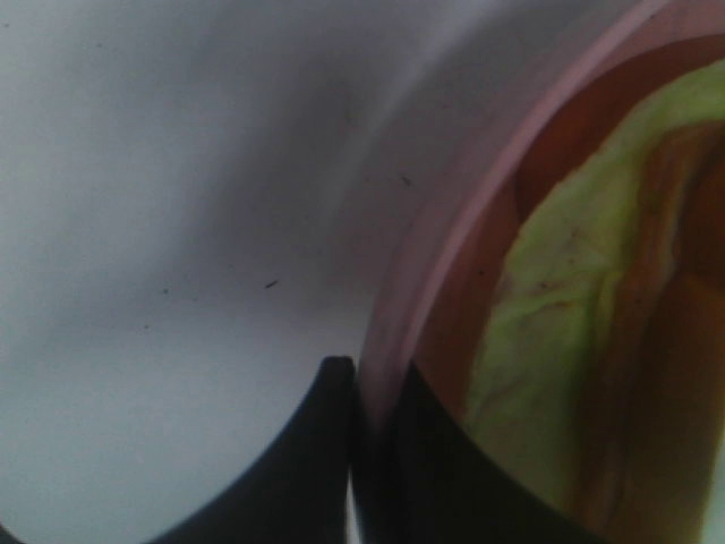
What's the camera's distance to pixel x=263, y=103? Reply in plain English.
153 mm from the camera.

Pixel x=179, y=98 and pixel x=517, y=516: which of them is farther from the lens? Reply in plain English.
Pixel x=179, y=98 is further.

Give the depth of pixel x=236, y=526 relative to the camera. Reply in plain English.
Roughly 62 mm from the viewpoint.

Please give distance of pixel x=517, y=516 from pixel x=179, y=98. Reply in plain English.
Best guess: 123 mm.

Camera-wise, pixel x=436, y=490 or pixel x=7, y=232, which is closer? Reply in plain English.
That's pixel x=436, y=490.

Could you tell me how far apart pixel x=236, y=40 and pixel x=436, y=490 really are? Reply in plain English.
roughly 119 mm

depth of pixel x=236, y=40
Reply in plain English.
I'd estimate 145 mm.

